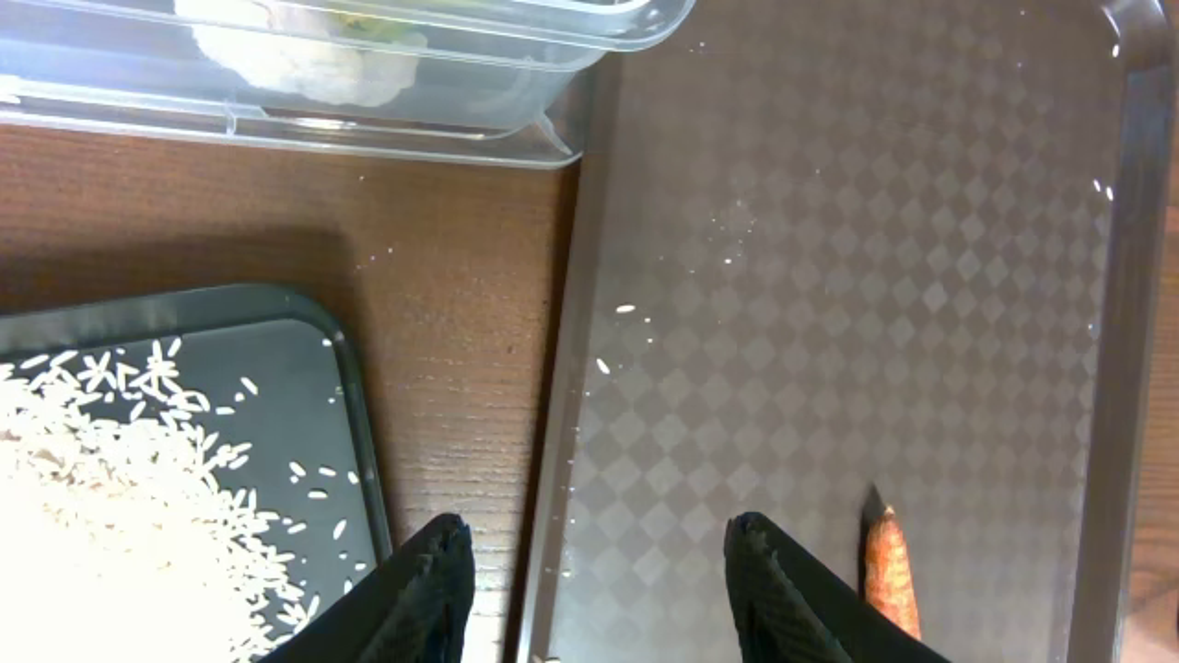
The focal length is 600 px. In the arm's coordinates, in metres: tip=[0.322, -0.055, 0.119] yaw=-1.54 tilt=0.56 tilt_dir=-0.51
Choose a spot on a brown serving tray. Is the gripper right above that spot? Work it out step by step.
Brown serving tray: at (857, 314)
Spot straight below the gripper: (481, 431)
Gap right in the picture ≈ 0.162 m
Gap up in the picture ≈ 0.047 m
Picture right, in the arm's axes = (cos(yaw), sin(yaw)) = (cos(-1.54), sin(-1.54)) = (0.031, -1.000)
Picture up, in the arm's axes = (-sin(yaw), cos(yaw)) = (1.000, 0.031)
Move = gap right × picture right + gap up × picture up = 0.162 × (0.031, -1.000) + 0.047 × (1.000, 0.031) = (0.052, -0.161) m
Goal = tip + move = (0.322, -0.055) + (0.052, -0.161) = (0.374, -0.216) m
Length of the move = √(0.052² + (-0.161)²) = 0.169 m
Lined up (within 0.02 m)? 0.169 ≥ 0.02, so no
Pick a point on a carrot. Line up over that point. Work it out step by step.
Carrot: at (890, 595)
Spot straight below the gripper: (481, 431)
Gap right in the picture ≈ 0.166 m
Gap up in the picture ≈ -0.071 m
Picture right, in the arm's axes = (cos(yaw), sin(yaw)) = (cos(-1.54), sin(-1.54)) = (0.031, -1.000)
Picture up, in the arm's axes = (-sin(yaw), cos(yaw)) = (1.000, 0.031)
Move = gap right × picture right + gap up × picture up = 0.166 × (0.031, -1.000) + (-0.071) × (1.000, 0.031) = (-0.066, -0.168) m
Goal = tip + move = (0.322, -0.055) + (-0.066, -0.168) = (0.256, -0.223) m
Length of the move = √((-0.066)² + (-0.168)²) = 0.180 m
Lined up already (within 0.02 m)? 0.180 ≥ 0.02, so no
